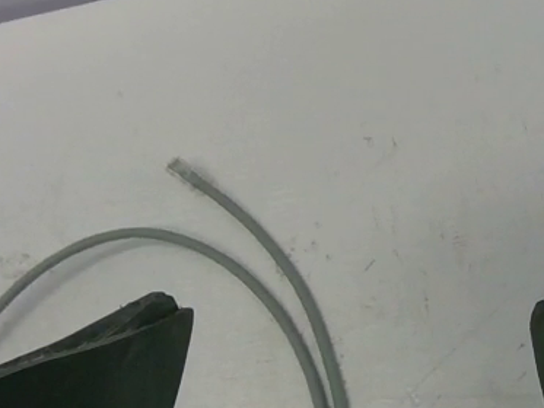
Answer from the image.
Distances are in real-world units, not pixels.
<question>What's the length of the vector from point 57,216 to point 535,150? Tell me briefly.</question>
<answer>Close to 30.4 cm.</answer>
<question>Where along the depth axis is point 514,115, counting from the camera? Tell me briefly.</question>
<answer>I'd say 37.1 cm.</answer>
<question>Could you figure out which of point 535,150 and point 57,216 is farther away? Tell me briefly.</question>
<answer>It would be point 57,216.</answer>
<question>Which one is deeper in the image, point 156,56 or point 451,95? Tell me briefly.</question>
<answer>Point 156,56 is deeper.</answer>
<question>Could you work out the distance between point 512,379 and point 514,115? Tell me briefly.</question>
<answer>Close to 16.0 cm.</answer>
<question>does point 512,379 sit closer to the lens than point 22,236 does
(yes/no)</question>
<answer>yes</answer>
